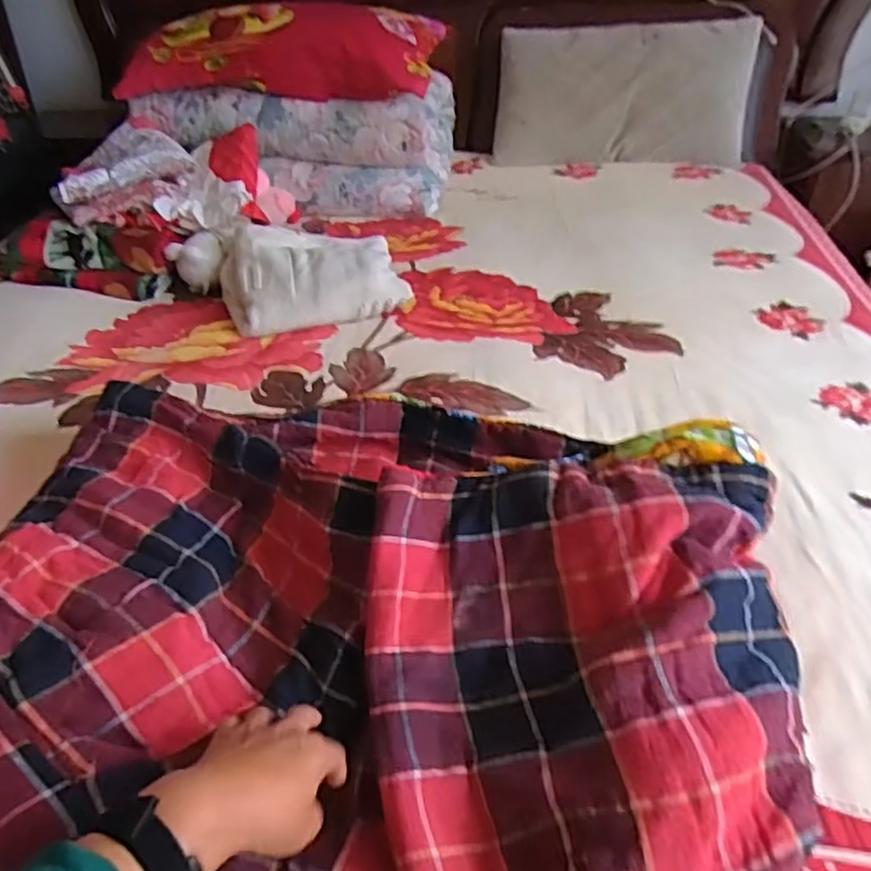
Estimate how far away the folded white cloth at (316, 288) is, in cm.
124.4
